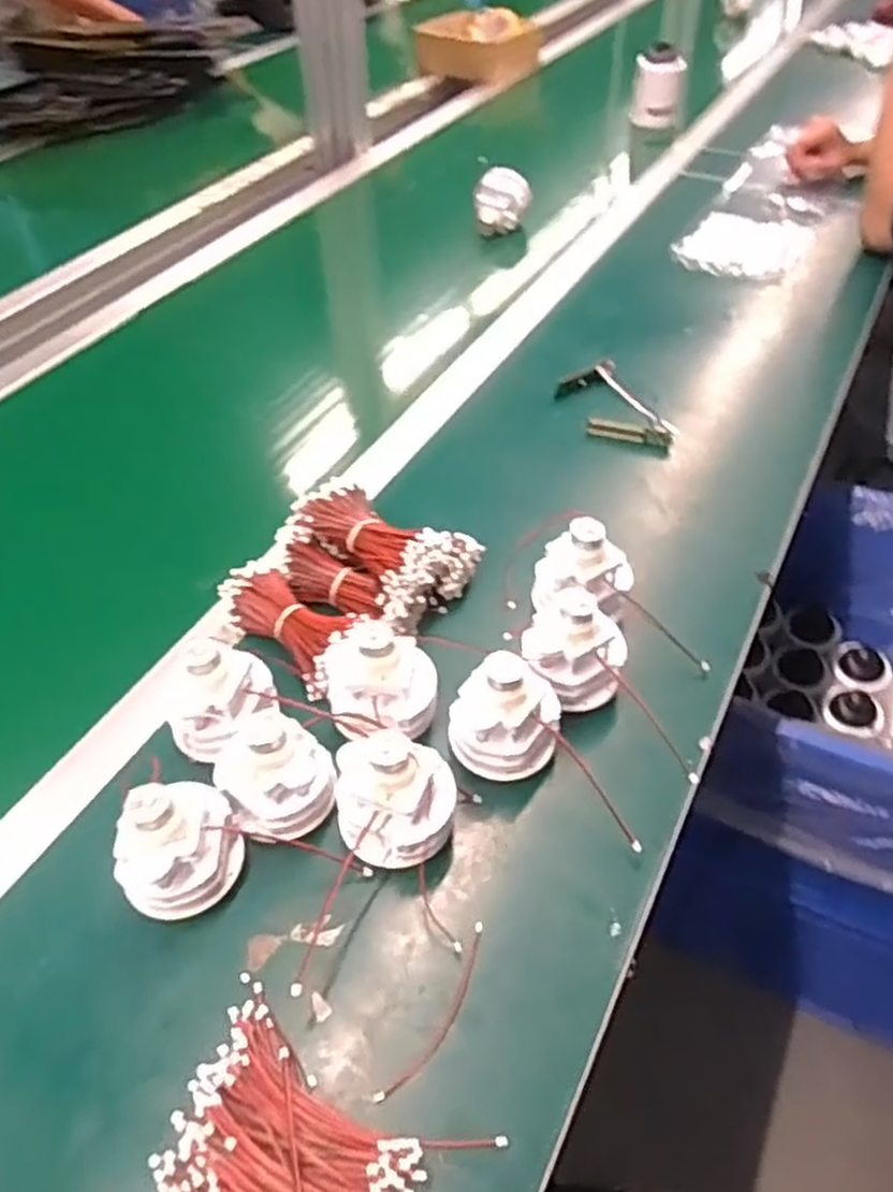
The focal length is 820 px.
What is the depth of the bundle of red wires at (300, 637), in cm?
61.1
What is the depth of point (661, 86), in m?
1.396
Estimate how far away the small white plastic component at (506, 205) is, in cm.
113.7
